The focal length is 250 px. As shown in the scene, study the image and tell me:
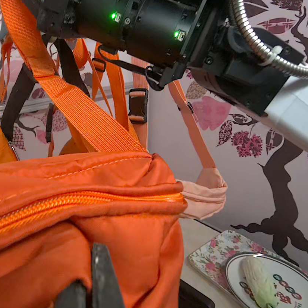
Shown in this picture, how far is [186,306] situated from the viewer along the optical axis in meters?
0.648

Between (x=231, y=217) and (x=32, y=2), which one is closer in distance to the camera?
(x=32, y=2)

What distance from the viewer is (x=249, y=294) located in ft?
2.327

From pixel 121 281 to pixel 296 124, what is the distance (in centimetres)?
20.1

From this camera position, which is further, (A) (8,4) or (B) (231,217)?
(B) (231,217)

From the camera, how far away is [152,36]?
0.212 metres

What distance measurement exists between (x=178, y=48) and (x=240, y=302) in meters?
0.634

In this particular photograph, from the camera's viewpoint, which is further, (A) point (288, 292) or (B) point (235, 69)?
(A) point (288, 292)

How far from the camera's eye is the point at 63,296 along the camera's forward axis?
0.233 ft

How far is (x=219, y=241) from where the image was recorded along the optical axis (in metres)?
0.871

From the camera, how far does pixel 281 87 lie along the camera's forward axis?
0.235 meters

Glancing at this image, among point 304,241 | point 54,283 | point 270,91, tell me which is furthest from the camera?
point 304,241

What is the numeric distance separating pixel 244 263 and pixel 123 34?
2.324ft

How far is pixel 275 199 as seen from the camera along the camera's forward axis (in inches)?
35.08

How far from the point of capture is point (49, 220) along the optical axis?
0.088m

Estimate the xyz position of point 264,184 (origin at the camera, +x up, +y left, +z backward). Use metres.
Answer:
(-0.079, -0.312, -0.897)

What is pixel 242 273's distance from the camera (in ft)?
2.496

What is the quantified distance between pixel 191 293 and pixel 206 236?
0.824 ft

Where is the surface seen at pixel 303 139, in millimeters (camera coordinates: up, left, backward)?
(14, -118, -251)

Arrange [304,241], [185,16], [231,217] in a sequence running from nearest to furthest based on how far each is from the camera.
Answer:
[185,16], [304,241], [231,217]

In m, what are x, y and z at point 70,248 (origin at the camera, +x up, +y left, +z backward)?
(-0.029, 0.028, -0.083)

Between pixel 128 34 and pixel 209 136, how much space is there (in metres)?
0.763

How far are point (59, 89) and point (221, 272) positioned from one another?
0.665m
